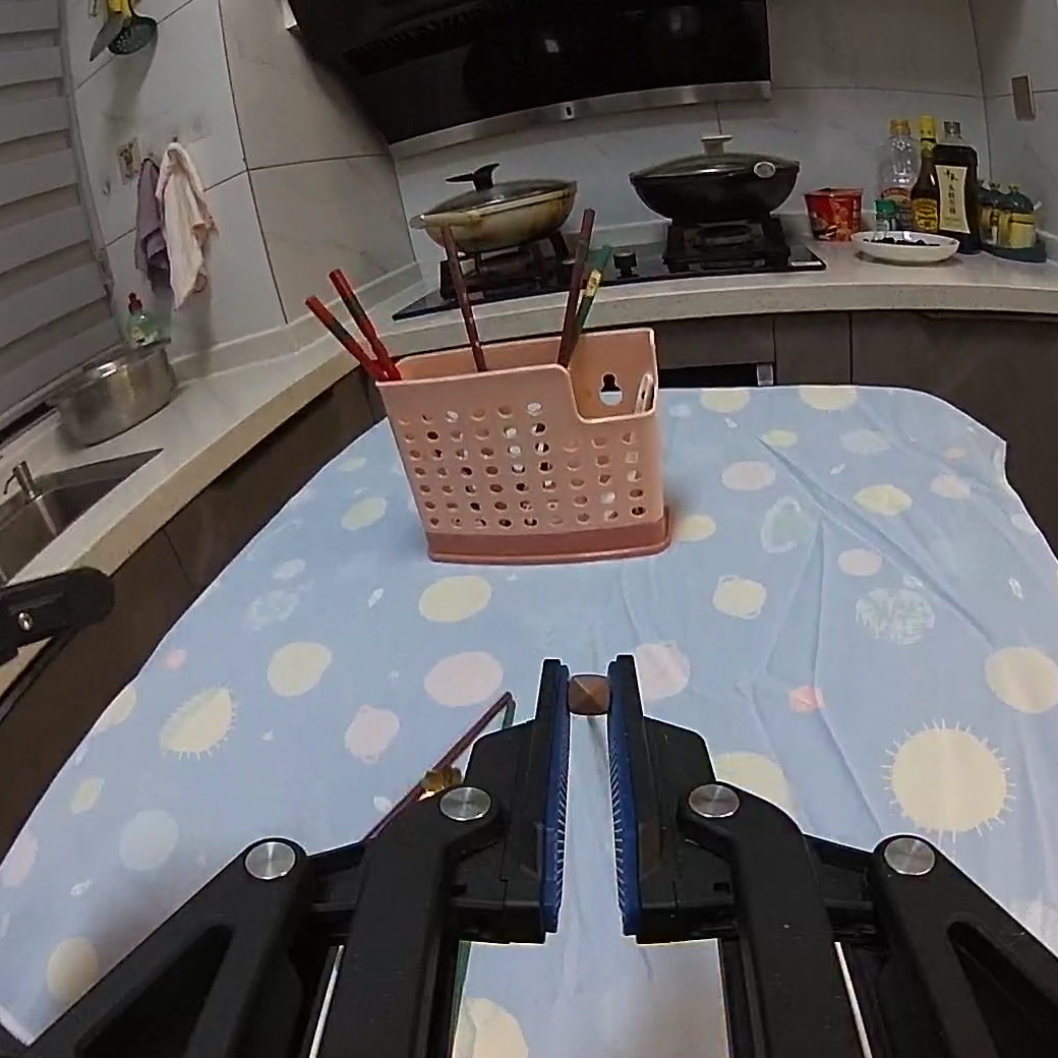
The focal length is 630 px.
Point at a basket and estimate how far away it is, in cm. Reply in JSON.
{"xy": [533, 459], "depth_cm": 41.6}
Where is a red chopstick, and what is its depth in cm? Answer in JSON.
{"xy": [330, 320], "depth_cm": 37.5}
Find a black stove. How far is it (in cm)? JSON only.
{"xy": [697, 247], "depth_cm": 107.5}
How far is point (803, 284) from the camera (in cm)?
84.1
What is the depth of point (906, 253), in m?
0.89
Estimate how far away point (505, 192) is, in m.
1.07
